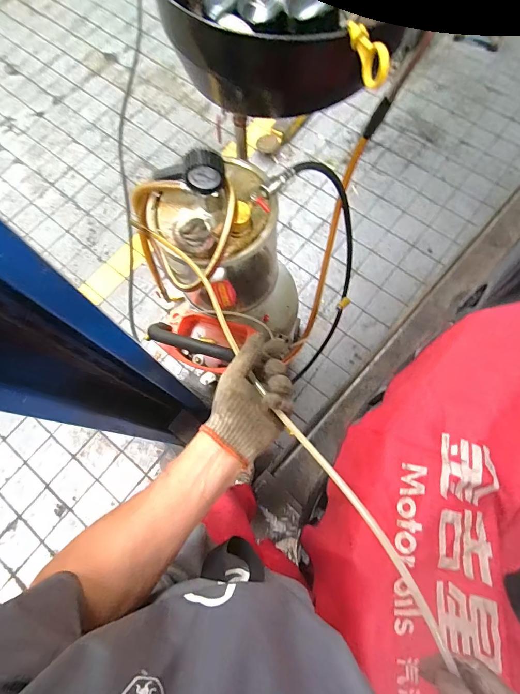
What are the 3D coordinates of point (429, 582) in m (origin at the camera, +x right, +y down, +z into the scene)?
(0.305, 0.422, 0.636)

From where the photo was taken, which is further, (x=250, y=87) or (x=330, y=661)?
(x=250, y=87)

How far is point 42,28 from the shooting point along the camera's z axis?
6.612ft

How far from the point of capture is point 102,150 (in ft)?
6.474

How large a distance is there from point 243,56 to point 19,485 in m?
1.817

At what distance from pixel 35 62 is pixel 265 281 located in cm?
227.0

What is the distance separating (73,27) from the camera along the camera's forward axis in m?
2.017

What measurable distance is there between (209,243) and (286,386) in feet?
1.070

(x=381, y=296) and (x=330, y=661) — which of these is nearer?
(x=330, y=661)

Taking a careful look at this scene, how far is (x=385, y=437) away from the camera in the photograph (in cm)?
76.4

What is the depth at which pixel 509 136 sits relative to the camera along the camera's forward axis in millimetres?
1678

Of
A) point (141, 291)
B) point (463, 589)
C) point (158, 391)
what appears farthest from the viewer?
point (141, 291)

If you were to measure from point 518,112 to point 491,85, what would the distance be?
180mm

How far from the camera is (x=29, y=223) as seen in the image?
1.967 meters

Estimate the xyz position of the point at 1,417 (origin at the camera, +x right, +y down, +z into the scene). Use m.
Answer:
(-1.252, 0.339, 1.715)

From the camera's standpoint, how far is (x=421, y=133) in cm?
178.0

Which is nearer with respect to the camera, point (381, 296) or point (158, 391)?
point (158, 391)

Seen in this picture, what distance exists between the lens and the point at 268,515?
1.350 meters

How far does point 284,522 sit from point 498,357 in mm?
982

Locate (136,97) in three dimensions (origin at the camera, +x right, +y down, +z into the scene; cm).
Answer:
(-67.7, -136.3, 193.7)

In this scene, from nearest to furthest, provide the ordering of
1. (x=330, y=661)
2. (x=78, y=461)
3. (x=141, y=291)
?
(x=330, y=661) < (x=78, y=461) < (x=141, y=291)

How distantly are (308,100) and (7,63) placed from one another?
2.485 m

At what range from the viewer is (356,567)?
662 mm
